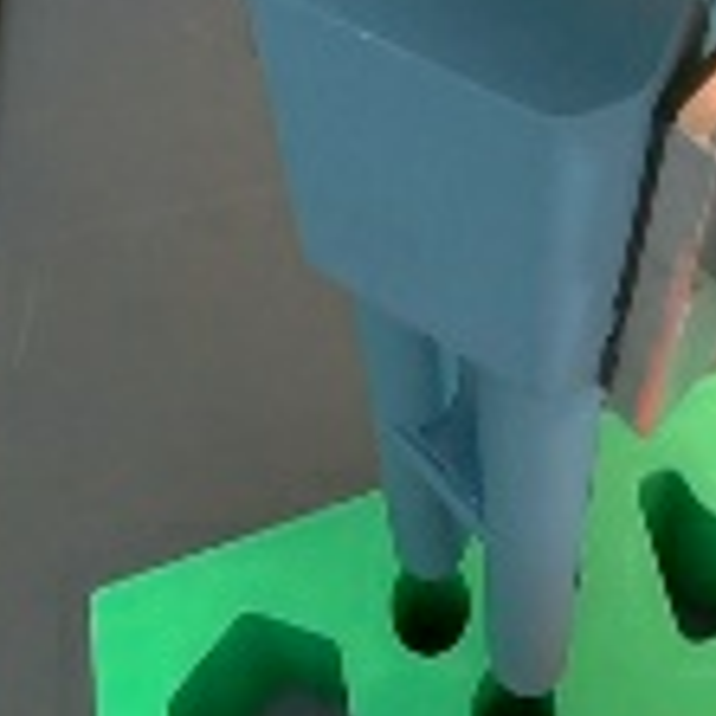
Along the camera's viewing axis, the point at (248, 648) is 29.2 centimetres out.
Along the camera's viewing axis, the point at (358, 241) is 14.0 centimetres out.
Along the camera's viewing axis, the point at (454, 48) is 11.1 centimetres out.
